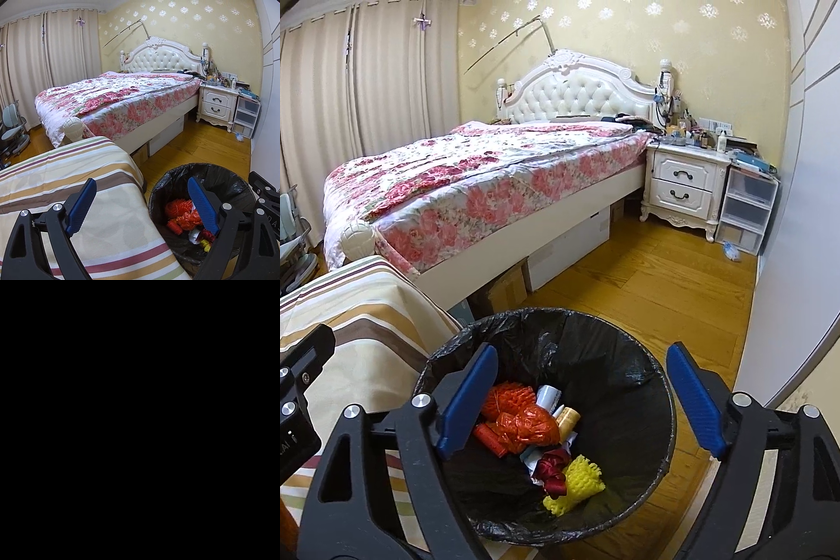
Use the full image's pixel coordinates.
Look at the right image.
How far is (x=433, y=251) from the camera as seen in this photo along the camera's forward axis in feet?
2.286

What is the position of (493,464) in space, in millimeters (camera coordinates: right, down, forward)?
(-85, 219, 256)

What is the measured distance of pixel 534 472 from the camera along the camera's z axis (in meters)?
0.246

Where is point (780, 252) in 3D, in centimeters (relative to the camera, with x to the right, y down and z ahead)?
(82.0, -10.4, 73.7)

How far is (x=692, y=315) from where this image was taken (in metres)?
1.040

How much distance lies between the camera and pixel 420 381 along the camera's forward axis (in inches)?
9.87

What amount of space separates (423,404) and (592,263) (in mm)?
1341

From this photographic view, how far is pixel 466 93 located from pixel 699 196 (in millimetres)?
2940

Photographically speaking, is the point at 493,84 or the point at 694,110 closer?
the point at 694,110

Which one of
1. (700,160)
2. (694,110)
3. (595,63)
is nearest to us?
(700,160)

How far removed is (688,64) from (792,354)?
1.984 meters

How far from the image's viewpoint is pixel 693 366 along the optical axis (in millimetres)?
86

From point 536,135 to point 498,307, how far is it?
942mm

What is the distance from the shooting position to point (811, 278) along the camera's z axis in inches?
14.54

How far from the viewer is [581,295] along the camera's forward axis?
1206 mm

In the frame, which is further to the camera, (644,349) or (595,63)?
(595,63)

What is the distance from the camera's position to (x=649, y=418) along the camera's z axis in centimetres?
22.6
